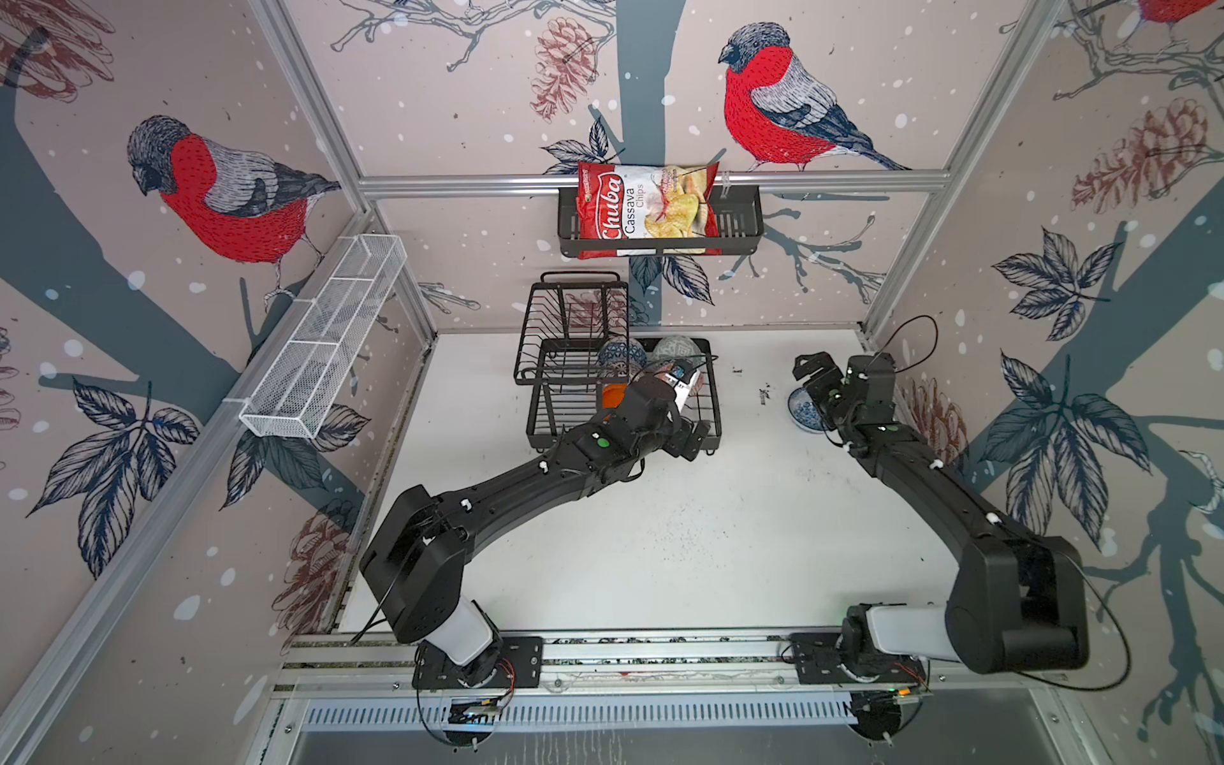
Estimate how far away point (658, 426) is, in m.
0.64
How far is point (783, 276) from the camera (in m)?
1.19
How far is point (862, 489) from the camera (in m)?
0.94
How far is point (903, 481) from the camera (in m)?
0.57
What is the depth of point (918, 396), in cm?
109.2
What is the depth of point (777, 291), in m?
1.23
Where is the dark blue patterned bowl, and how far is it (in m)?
(623, 354), 1.140 m
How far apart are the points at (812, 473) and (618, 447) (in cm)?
55.8
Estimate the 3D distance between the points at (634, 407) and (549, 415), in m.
0.34
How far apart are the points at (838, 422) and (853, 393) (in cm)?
6.2
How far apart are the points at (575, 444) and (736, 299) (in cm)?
79.8
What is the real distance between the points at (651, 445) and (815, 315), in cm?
81.3
